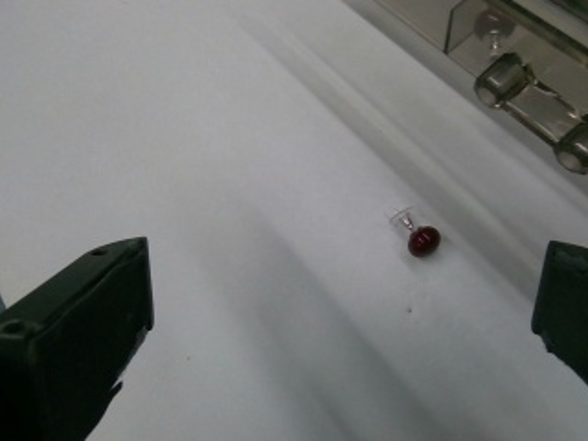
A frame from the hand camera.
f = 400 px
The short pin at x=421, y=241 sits 0.131 meters from the camera.
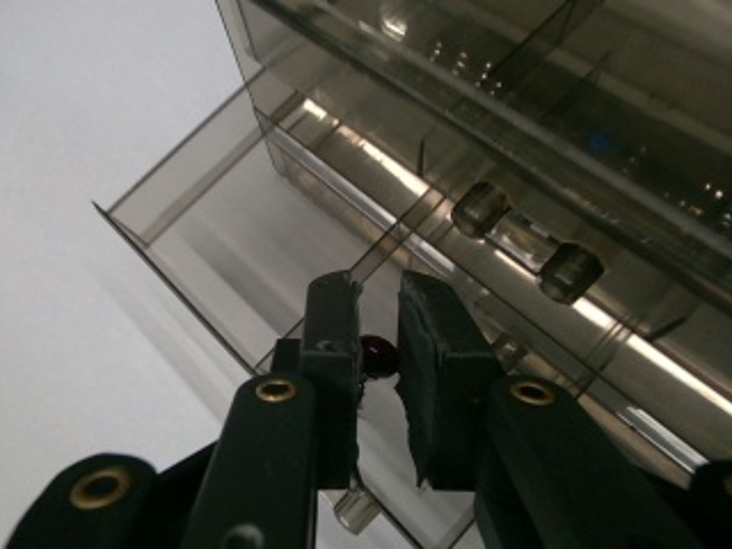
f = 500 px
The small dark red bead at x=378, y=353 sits 0.088 meters from the camera.
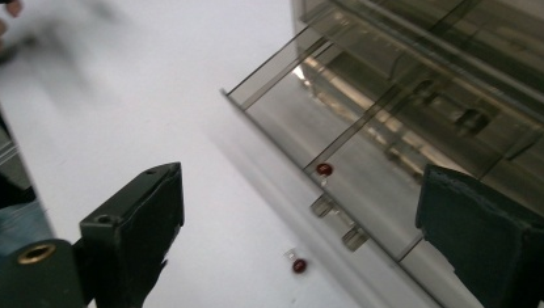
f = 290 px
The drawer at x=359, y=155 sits 0.222 meters from the camera.
